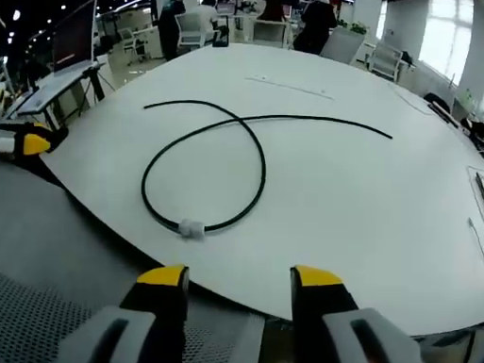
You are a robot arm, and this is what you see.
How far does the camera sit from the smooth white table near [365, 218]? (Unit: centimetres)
25.9
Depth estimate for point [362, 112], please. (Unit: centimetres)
47.2
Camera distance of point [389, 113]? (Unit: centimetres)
49.6
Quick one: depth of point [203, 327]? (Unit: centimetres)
14.3
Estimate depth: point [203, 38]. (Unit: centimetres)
222.3
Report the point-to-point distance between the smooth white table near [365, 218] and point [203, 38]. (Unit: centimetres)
294.4
